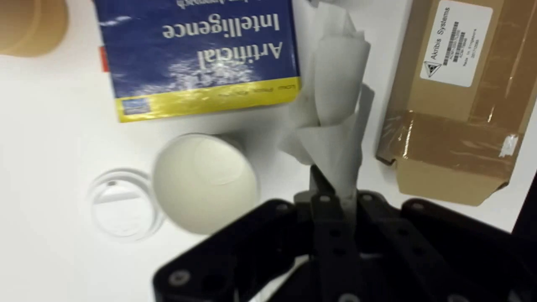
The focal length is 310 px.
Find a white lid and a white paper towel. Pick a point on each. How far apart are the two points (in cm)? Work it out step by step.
White lid: at (126, 213), depth ~ 35.0 cm
White paper towel: at (321, 141), depth ~ 14.4 cm
Offset across the image ~ 20.3 cm
Depth offset = 35.0 - 14.4 = 20.6 cm
Total distance = sqrt(offset across the image**2 + depth offset**2) = sqrt(20.3**2 + 20.6**2) = 28.9 cm
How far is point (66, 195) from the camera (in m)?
0.359
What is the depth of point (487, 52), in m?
0.306
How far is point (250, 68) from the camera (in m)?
0.302
